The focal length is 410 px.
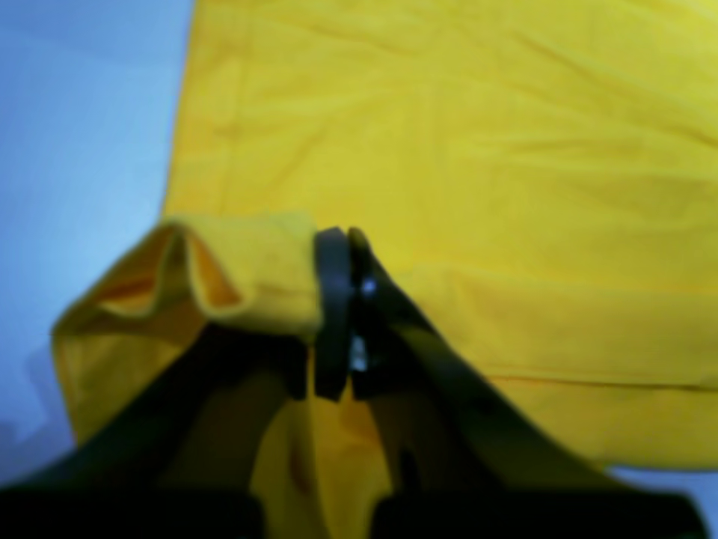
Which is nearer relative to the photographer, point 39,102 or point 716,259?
point 39,102

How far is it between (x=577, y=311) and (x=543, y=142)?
0.084 metres

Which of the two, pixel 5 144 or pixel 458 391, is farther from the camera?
pixel 5 144

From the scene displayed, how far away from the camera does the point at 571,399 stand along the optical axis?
0.603 ft

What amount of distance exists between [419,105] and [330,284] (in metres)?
0.134

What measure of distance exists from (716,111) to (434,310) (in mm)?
216

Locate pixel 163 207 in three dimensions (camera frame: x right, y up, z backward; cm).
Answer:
(-7.7, 2.4, -15.3)

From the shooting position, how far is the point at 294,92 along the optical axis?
17.9cm

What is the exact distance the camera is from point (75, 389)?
12.9 cm

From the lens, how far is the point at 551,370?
0.602 feet

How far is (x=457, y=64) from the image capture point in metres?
0.206

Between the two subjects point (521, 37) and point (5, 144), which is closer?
point (5, 144)

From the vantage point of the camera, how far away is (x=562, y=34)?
230mm

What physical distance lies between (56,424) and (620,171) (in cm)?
27.2

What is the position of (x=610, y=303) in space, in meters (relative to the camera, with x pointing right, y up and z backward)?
(0.116, -0.016, -0.198)

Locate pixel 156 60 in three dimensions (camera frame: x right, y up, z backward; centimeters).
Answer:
(-8.6, 8.8, -16.5)

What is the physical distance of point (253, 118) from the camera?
17.1 cm

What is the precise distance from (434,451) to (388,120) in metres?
0.156

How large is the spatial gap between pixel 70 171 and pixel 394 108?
139 mm

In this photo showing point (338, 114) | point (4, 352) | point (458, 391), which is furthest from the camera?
point (338, 114)

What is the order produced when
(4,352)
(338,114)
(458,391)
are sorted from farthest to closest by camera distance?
(338,114)
(4,352)
(458,391)

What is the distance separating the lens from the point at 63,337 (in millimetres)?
132

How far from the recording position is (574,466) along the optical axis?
5.5 cm
